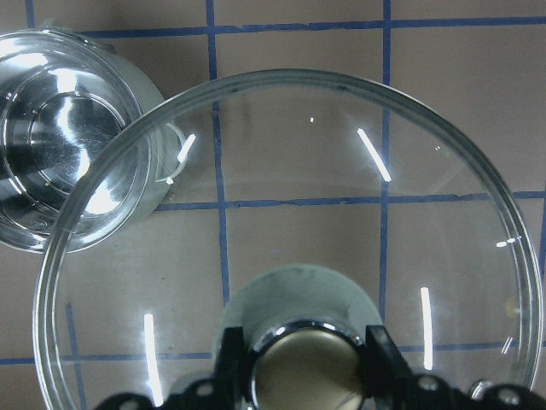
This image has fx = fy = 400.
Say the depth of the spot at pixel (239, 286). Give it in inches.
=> 23.4 in
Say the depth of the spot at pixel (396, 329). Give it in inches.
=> 24.0 in
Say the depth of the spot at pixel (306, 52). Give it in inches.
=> 20.9 in
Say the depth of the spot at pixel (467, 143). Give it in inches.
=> 7.4 in
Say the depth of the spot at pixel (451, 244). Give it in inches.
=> 23.0 in
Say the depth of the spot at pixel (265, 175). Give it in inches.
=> 22.2 in
